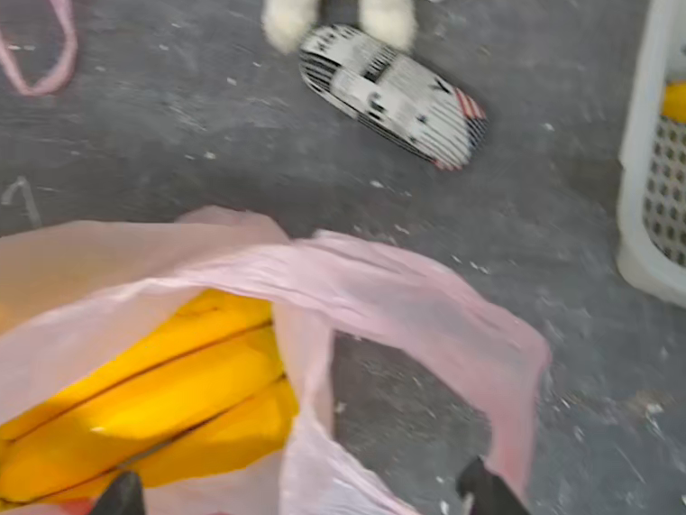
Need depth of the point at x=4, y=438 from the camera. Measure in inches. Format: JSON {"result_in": 13.1}
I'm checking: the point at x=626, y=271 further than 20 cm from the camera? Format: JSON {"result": true}
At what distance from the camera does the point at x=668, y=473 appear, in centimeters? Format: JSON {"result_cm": 42.4}
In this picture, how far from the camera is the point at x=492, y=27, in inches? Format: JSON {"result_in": 20.6}
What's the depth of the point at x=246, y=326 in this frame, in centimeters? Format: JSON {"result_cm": 36.7}
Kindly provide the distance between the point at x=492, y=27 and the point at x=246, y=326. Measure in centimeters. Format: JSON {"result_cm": 33.7}
